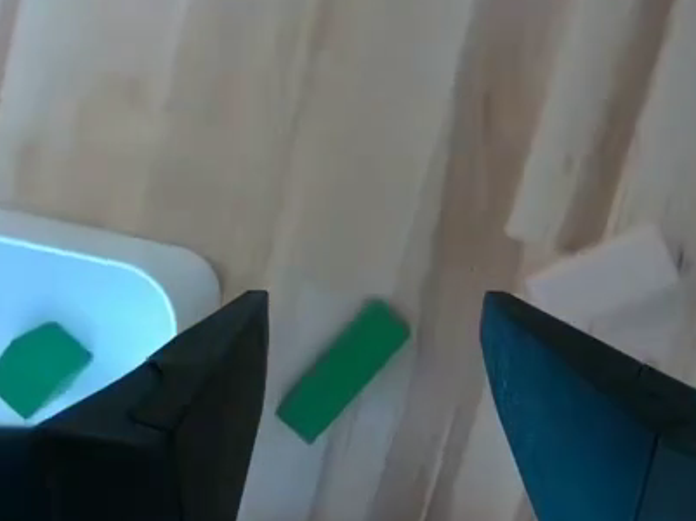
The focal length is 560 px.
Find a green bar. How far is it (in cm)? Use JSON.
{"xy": [342, 369], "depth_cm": 27.1}
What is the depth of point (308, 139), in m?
0.278
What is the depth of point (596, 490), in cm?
7.1
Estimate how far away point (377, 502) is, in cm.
28.9
